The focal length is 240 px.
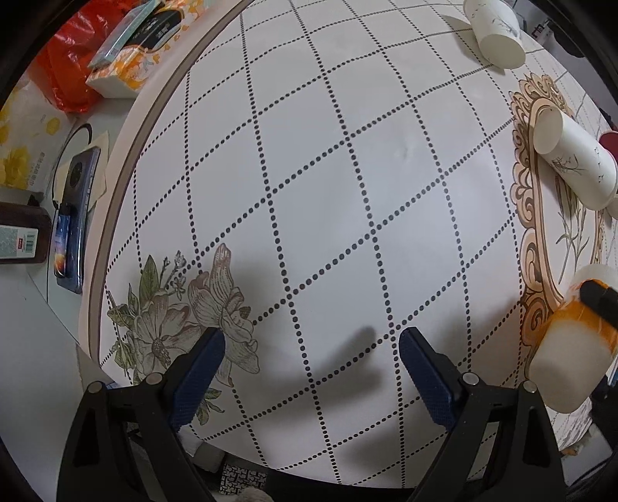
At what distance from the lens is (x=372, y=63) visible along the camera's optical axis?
0.434 feet

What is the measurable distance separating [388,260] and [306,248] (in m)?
0.049

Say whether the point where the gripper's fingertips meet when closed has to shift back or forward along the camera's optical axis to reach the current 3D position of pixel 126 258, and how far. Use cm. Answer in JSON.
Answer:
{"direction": "forward", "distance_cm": 2.0}

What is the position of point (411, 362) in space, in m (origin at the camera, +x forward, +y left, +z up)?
(0.097, -0.047, -0.047)

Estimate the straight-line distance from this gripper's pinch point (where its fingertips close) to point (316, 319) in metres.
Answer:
0.009

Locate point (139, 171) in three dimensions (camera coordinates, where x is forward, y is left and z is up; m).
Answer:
(0.148, 0.142, 0.075)

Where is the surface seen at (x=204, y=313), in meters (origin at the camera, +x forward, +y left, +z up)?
(0.144, 0.071, -0.034)

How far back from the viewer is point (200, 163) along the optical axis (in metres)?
0.144

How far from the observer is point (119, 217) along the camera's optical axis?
5.92 inches

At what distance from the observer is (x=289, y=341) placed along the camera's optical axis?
140 mm

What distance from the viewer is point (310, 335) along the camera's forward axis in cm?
13.9

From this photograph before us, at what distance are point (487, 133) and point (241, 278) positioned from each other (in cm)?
21.3

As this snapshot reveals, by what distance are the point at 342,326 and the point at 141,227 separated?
0.165 metres

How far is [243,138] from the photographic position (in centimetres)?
14.1

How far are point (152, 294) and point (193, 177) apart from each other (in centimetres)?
9.1

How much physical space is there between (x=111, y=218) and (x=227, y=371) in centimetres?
16.4

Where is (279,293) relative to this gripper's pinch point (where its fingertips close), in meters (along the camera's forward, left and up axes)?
(0.010, 0.018, 0.016)

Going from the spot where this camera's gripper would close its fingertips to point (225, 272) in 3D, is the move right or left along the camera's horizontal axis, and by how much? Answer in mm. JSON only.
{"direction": "left", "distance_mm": 54}

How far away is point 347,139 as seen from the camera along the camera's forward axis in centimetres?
13.6

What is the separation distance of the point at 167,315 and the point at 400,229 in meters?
0.169

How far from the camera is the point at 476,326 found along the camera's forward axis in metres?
0.131

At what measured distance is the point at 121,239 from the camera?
0.150 meters
